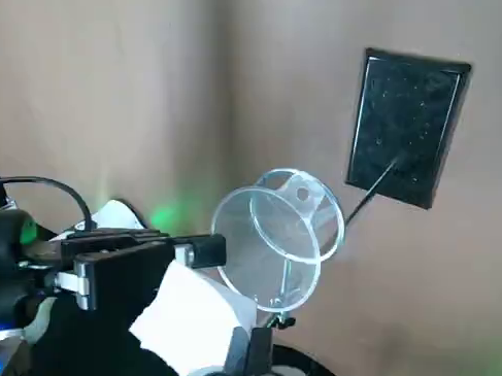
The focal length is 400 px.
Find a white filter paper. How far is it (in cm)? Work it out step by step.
Location: (189, 318)
Opposite edges: (168, 365), (220, 283)
Size in the image = sqrt((220 - 168)^2 + (365 - 283)^2) = 97 px
Real size: about 4.0 cm
Depth = focal length * real size / size in the image = 400 * 4.0 / 97 = 16.5 cm
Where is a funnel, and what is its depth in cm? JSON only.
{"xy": [278, 230], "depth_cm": 33.8}
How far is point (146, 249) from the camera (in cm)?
30.8
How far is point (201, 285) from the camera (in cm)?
17.5
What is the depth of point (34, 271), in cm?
28.4
